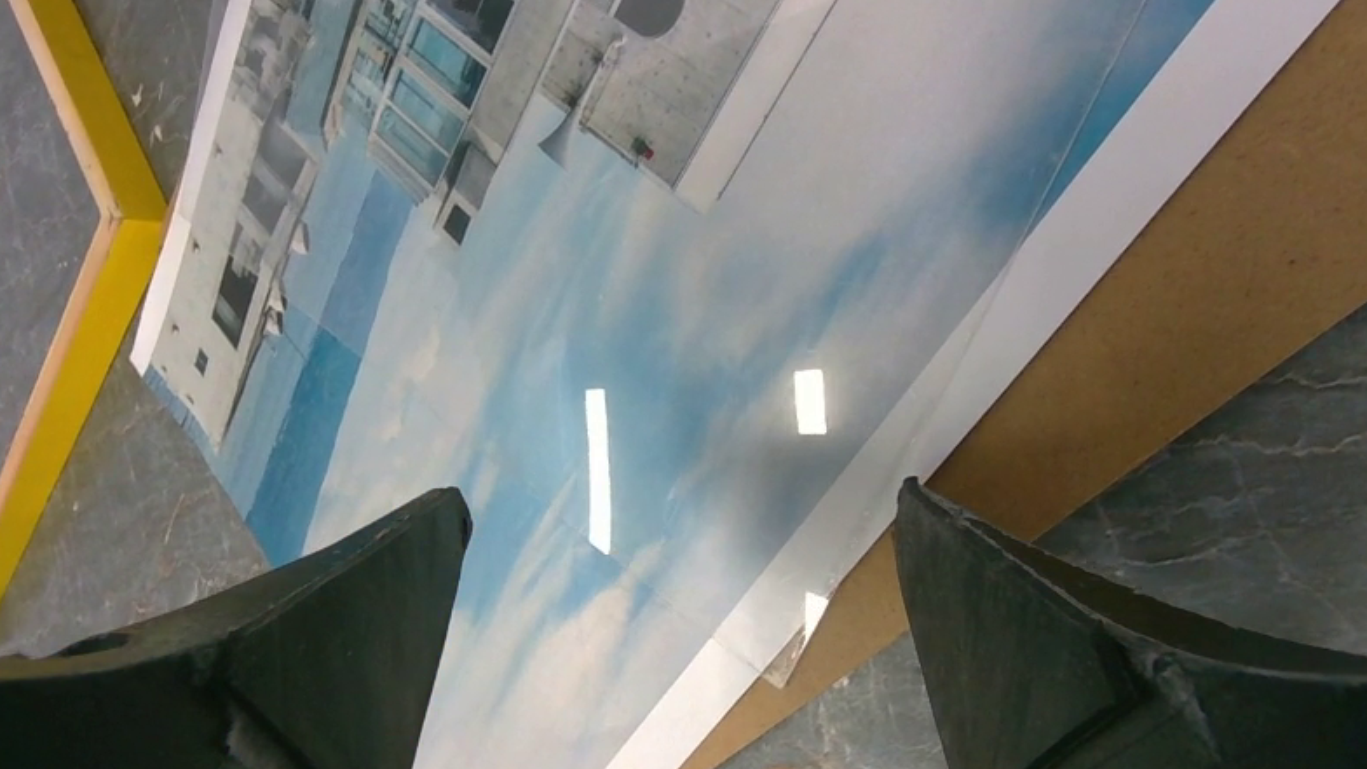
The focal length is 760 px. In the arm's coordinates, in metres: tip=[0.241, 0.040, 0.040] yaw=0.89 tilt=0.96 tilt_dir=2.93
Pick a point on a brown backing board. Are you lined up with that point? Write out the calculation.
Brown backing board: at (1287, 232)
Going straight down, the gripper lands at: (747, 483)
Gap right in the picture ≈ 0.096 m
Gap up in the picture ≈ 0.048 m
Picture right, in the arm's axes = (cos(yaw), sin(yaw)) = (cos(0.89), sin(0.89)) = (0.629, 0.777)
Picture up, in the arm's axes = (-sin(yaw), cos(yaw)) = (-0.777, 0.629)
Move = gap right × picture right + gap up × picture up = 0.096 × (0.629, 0.777) + 0.048 × (-0.777, 0.629) = (0.023, 0.105) m
New position = tip + move = (0.241, 0.040) + (0.023, 0.105) = (0.264, 0.145) m
Length of the move = √(0.023² + 0.105²) = 0.107 m
Lined up (within 0.02 m)? 0.107 ≥ 0.02, so no
